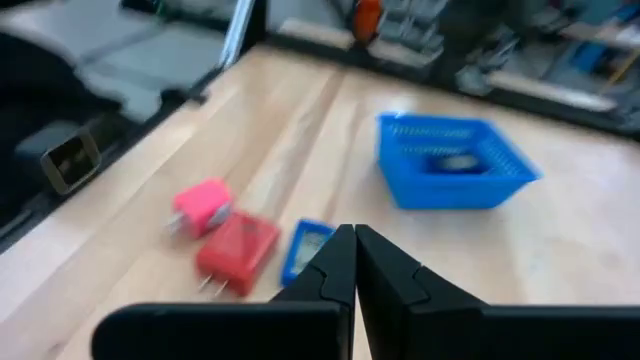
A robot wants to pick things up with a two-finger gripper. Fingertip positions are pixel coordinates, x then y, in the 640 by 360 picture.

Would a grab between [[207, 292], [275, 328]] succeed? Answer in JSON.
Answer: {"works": false, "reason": "finger_hits_object"}

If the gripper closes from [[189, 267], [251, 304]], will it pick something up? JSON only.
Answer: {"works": true}

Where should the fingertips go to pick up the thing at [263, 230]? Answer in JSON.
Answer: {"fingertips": [[183, 260], [270, 297]]}

